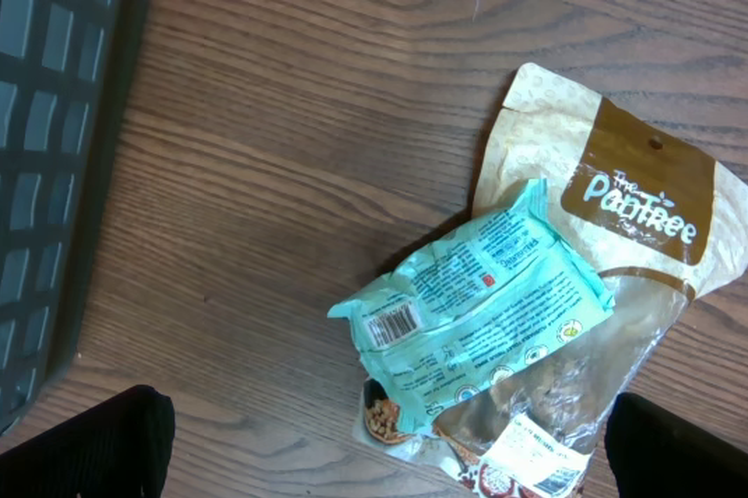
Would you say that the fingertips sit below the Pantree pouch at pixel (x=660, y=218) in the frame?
Yes.

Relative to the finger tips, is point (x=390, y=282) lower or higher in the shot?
In the shot, point (x=390, y=282) appears higher than the finger tips.

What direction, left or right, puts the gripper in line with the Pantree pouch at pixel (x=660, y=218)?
Right, no doubt.

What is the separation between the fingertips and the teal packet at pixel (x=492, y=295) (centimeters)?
13.4 centimeters, roughly.

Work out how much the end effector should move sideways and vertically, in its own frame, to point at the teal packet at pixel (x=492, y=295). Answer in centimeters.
It's 5.2 centimeters to the right and 4.2 centimeters down.

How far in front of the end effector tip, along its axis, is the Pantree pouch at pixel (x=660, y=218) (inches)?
Estimated 4.9 inches.

